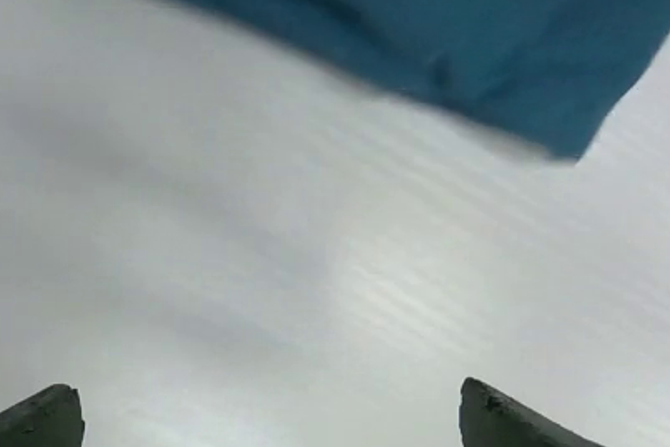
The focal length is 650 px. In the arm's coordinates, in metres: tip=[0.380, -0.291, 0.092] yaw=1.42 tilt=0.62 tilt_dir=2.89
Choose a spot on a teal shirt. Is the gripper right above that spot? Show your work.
Teal shirt: pixel (438, 0)
Going straight down, the gripper lands at: (254, 321)
Offset right in the image: about 0.054 m
Offset up in the image: about 0.098 m
Image right, in the arm's axes = (cos(yaw), sin(yaw)) = (cos(1.42), sin(1.42)) = (0.150, 0.989)
Image up, in the arm's axes = (-sin(yaw), cos(yaw)) = (-0.989, 0.150)
Move = offset right * image right + offset up * image up = 0.054 * (0.150, 0.989) + 0.098 * (-0.989, 0.150) = (-0.089, 0.068) m
New position = tip + move = (0.380, -0.291) + (-0.089, 0.068) = (0.291, -0.223) m
Length of the move = sqrt((-0.089)^2 + 0.068^2) = 0.112 m
Lined up (within 0.02 m)? 0.112 >= 0.02, so no
